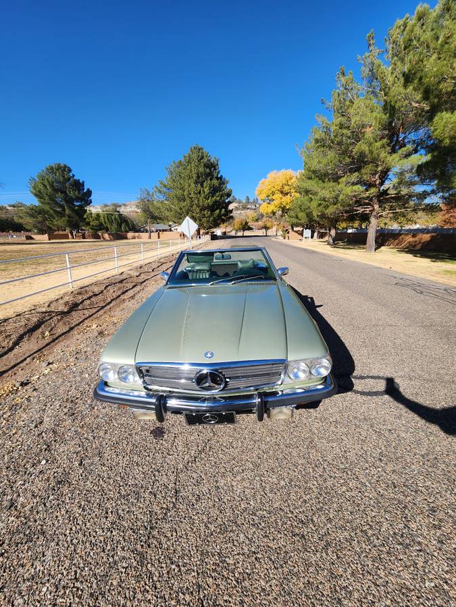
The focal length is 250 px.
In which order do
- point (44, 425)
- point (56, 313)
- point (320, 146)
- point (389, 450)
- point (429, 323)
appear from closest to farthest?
point (389, 450) < point (44, 425) < point (429, 323) < point (56, 313) < point (320, 146)

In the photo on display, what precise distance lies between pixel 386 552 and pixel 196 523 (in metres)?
1.04

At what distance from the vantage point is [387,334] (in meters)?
4.05

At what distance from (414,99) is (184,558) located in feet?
55.0

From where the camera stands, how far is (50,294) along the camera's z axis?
7285mm

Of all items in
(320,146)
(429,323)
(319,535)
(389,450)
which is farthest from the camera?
(320,146)

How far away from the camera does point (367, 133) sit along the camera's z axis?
45.0 feet

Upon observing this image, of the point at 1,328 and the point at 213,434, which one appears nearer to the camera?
the point at 213,434

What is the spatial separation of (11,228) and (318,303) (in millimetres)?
92058

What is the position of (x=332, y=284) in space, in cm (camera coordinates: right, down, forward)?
(325, -58, 786)

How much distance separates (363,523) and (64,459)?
82.8 inches

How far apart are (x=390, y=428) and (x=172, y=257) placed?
16.2m

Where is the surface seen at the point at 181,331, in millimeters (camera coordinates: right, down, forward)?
(-393, 237, 2121)

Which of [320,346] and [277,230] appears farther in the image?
[277,230]

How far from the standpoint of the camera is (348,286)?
7.59m

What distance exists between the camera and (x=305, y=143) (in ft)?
74.2

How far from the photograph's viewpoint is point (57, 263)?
48.4 feet

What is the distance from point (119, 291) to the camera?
740 centimetres

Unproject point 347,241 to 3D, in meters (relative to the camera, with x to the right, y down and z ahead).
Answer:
(16.95, -8.76, 35.62)

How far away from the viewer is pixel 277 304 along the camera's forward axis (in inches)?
99.4

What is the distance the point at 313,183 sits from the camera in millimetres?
19391

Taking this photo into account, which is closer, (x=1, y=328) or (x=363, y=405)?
(x=363, y=405)

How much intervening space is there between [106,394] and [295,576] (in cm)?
159
